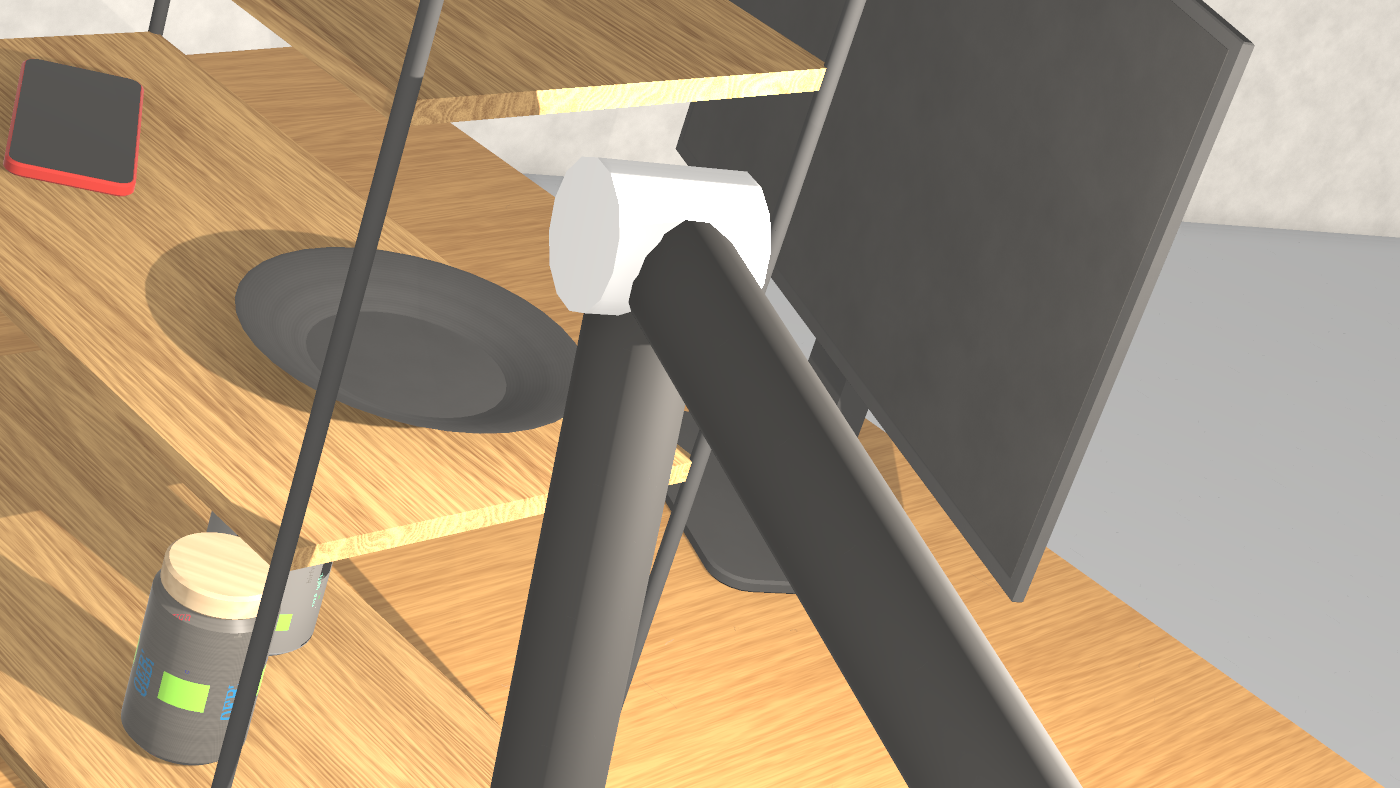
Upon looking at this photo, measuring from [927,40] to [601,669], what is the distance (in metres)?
0.715

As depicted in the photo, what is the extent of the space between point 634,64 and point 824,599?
36.9cm

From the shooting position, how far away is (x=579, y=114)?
4600mm

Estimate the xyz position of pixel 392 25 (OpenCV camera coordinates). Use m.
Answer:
(-0.137, -0.164, 1.220)

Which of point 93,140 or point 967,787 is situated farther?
point 93,140

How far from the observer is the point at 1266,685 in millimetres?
3830

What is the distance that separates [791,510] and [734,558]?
2.728ft

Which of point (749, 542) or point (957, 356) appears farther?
point (749, 542)

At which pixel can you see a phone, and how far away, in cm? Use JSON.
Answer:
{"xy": [75, 128], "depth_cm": 155.3}

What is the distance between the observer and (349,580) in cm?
169.6

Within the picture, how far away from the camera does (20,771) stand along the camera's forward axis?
143.8 cm

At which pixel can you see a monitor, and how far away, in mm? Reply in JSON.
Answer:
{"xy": [973, 238], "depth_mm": 1712}

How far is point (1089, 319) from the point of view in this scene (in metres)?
1.592

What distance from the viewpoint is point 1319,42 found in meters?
5.252

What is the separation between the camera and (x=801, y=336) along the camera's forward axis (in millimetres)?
4378

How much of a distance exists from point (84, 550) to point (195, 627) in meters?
0.222

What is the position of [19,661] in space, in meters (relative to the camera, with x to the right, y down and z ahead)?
(-0.373, 0.147, 1.506)

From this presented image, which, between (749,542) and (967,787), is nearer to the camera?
(967,787)

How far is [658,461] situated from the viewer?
3.814ft
